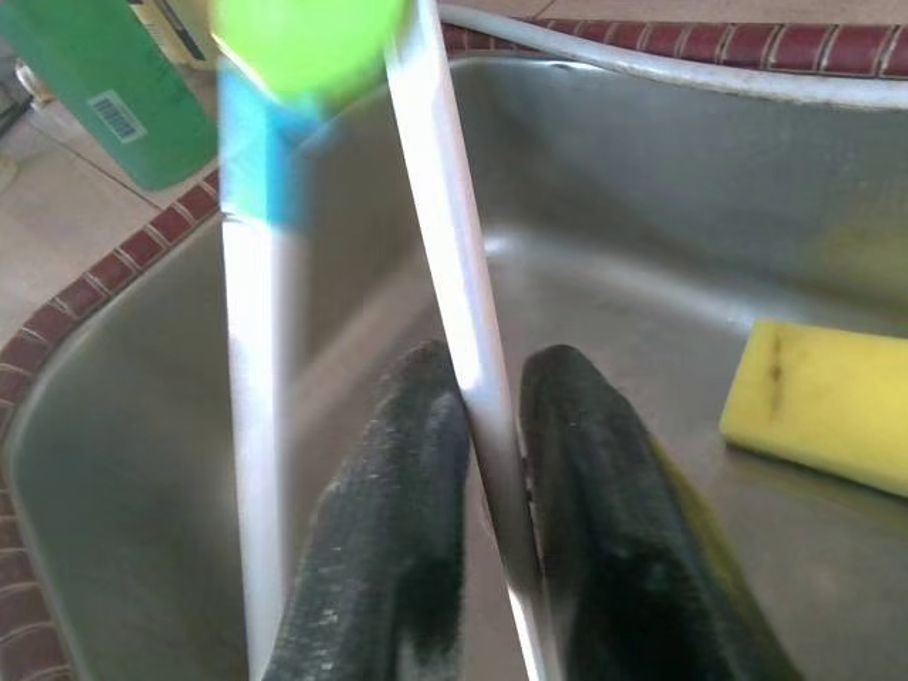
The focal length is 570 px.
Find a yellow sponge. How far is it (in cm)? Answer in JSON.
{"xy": [823, 403], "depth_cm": 25.6}
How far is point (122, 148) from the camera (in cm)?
30.4
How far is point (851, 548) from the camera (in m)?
0.241
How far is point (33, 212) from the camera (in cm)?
35.6
